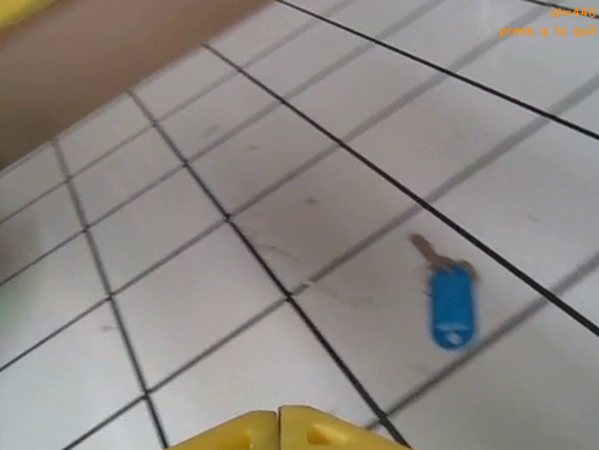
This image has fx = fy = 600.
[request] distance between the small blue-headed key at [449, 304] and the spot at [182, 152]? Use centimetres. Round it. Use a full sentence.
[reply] From the small blue-headed key at [449, 304] to the spot at [182, 152] it is 30 cm.
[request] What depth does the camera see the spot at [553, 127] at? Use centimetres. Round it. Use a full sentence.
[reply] The camera sees the spot at [553, 127] at a depth of 37 cm.
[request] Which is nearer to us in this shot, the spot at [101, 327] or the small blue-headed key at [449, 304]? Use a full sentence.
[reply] Out of the spot at [101, 327] and the small blue-headed key at [449, 304], closest to the camera is the small blue-headed key at [449, 304].
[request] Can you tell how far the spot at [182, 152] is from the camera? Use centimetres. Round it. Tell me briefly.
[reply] The spot at [182, 152] is at a depth of 52 cm.
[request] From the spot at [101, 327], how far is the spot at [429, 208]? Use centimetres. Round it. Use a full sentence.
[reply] The spot at [101, 327] and the spot at [429, 208] are 23 cm apart.
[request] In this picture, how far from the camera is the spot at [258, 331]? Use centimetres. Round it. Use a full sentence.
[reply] The distance between the lens and the spot at [258, 331] is 34 cm.
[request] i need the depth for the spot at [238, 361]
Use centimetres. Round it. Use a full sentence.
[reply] The distance between the lens and the spot at [238, 361] is 33 cm.
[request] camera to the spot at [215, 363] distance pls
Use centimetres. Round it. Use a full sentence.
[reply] The spot at [215, 363] appears at a camera distance of 34 cm.
